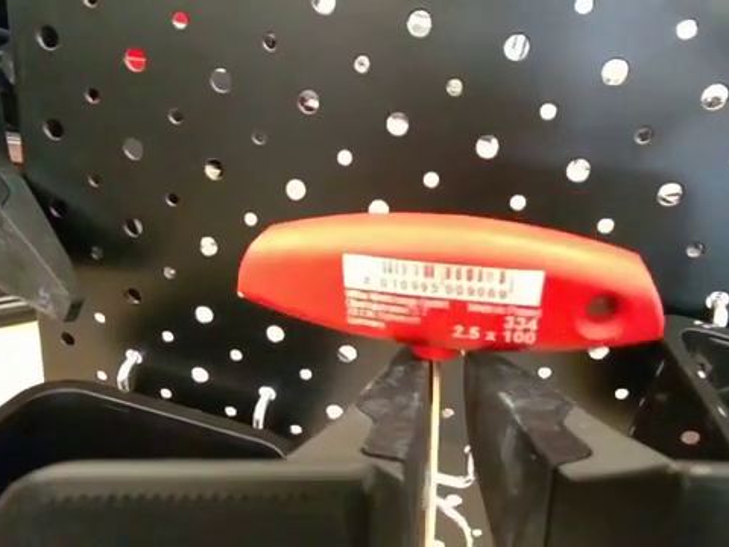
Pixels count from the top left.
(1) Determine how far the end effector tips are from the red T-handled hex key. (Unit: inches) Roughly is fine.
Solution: Around 1 inch to the red T-handled hex key.
